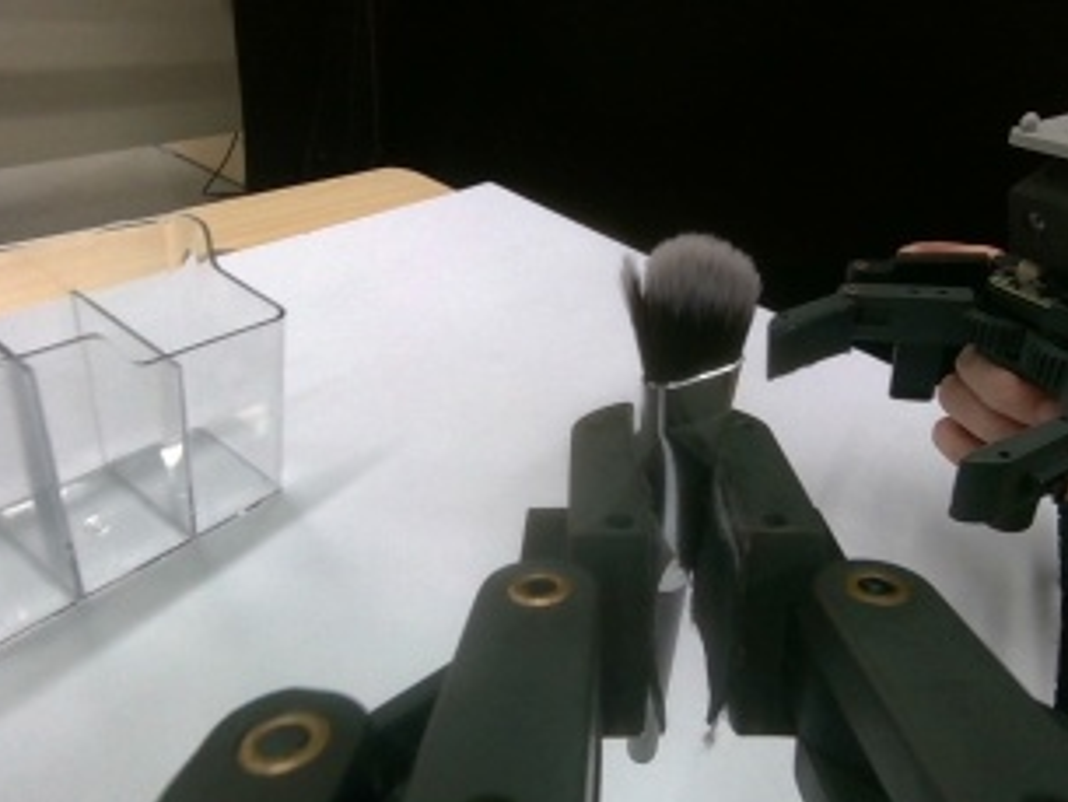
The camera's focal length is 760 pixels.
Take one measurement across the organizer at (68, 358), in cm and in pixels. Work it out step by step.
Physical size ≈ 11.5 cm
Opposite edges: (27, 245), (92, 593)
Size in the image = √((92 − 27)² + (593 − 245)²) = 354 px
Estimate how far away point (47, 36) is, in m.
1.287
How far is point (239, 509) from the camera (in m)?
0.297
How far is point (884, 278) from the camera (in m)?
0.301
